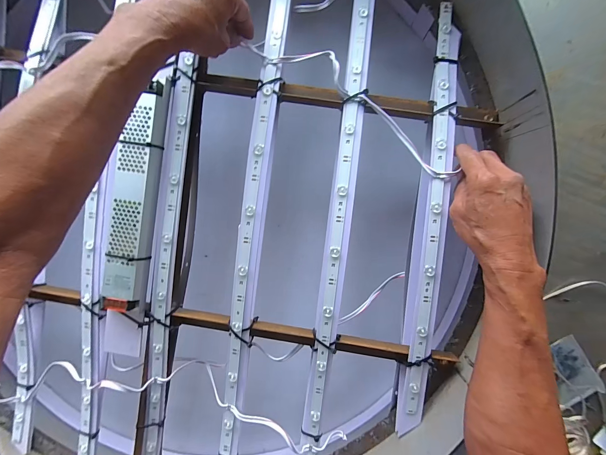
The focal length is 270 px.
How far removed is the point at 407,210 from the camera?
38.5cm

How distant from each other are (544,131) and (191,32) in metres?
0.375

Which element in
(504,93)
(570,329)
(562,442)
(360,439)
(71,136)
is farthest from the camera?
(570,329)

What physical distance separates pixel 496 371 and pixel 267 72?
0.419 m

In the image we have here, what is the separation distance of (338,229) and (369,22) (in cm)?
26.7

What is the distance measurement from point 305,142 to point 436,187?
20.7cm

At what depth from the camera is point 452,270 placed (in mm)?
450

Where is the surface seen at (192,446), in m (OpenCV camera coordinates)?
(-0.198, 0.395, 0.494)

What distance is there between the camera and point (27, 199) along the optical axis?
0.192 m

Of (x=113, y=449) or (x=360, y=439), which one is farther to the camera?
(x=113, y=449)

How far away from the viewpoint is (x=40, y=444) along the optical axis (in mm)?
420

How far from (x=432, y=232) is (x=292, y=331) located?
222mm

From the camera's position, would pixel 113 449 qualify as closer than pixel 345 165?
No

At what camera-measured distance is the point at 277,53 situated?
1.156 ft

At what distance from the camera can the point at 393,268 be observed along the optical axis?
15.67 inches

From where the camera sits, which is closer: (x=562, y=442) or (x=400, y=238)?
(x=562, y=442)

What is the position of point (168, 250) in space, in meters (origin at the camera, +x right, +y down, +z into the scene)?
(-0.178, 0.030, 0.362)

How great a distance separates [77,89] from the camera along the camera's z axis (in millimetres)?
210

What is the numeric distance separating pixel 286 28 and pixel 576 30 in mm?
439

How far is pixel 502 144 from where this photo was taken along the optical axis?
1.173 ft

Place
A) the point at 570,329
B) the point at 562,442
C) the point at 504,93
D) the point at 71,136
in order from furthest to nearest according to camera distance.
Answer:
the point at 570,329
the point at 504,93
the point at 562,442
the point at 71,136

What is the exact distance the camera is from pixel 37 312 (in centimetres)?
40.5

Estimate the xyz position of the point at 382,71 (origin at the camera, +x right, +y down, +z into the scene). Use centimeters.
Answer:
(14.1, -27.8, 48.8)
